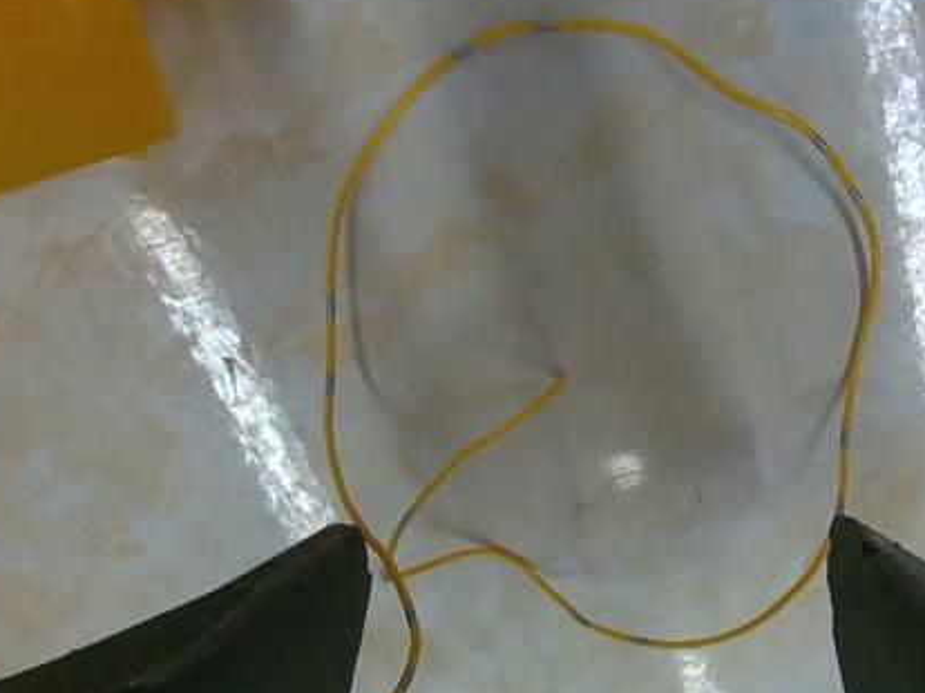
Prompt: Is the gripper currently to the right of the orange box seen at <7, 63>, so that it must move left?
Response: Yes

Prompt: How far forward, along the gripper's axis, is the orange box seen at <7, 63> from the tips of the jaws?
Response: 0.6 in

